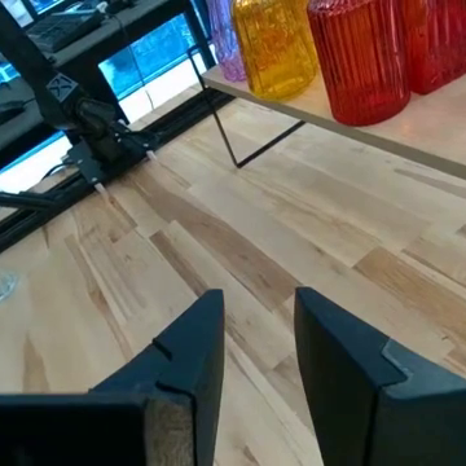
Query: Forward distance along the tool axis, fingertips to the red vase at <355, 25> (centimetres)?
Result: I'd say 21.1 cm.
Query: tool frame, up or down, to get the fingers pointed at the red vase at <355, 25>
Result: It's up.
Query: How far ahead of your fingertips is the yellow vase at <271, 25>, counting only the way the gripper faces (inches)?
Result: About 12.0 in, forward only.
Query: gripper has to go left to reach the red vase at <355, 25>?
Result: No
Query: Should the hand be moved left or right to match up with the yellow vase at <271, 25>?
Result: It's right for the yellow vase at <271, 25>.
